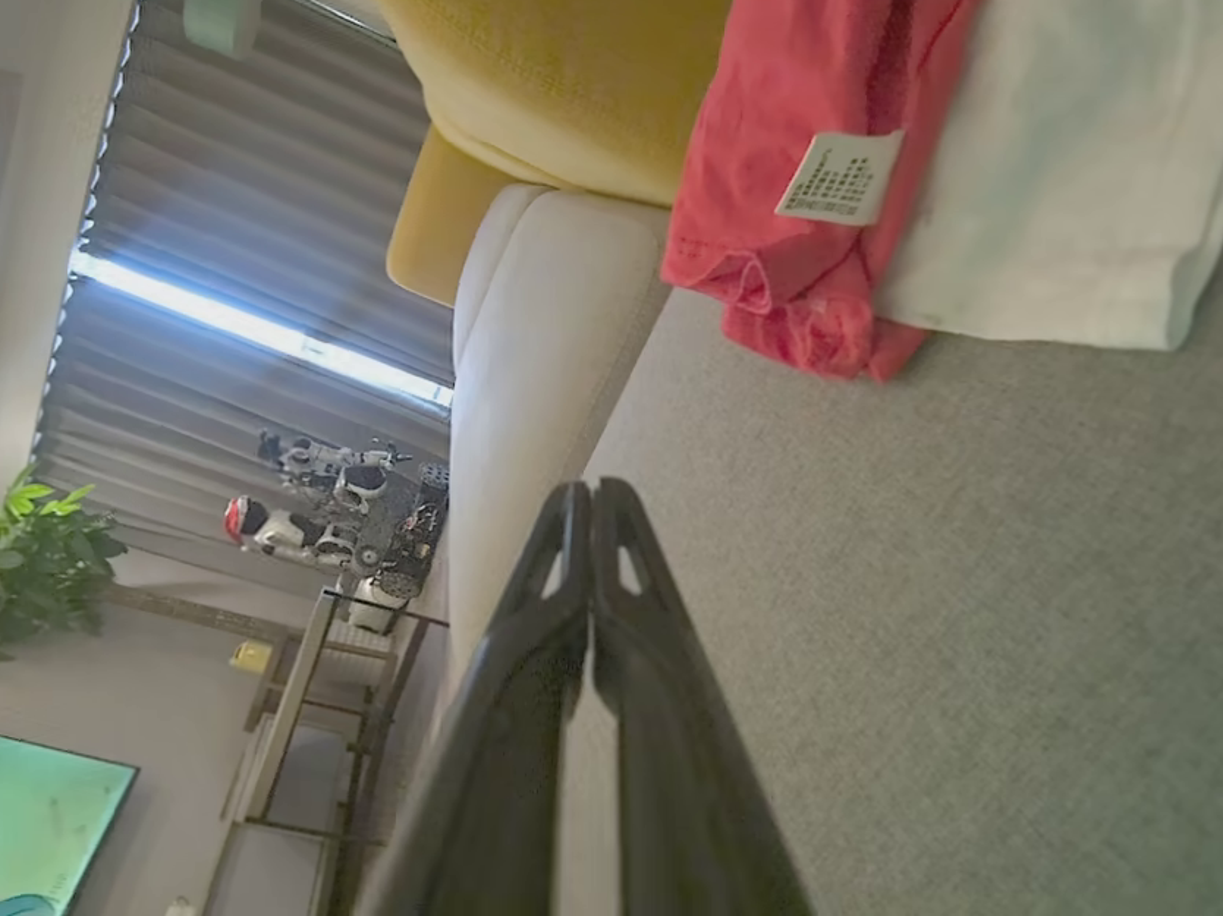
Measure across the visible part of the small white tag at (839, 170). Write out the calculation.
True span ≈ 2.3 cm
Edge pixels: (832, 221), (845, 134)
Span in the image = √((845 - 832)² + (221 - 134)²) = 88 px
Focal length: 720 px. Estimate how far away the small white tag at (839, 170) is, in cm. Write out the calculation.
Depth = focal length · true span / span in the image = 720 · 2.3 / 88 = 18.8 cm
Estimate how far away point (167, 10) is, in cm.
320.2
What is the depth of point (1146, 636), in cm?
13.3
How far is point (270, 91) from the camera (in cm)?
335.8
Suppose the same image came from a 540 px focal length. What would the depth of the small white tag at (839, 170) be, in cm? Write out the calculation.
Depth = focal length · true span / span in the image = 540 · 2.3 / 88 = 14.1 cm
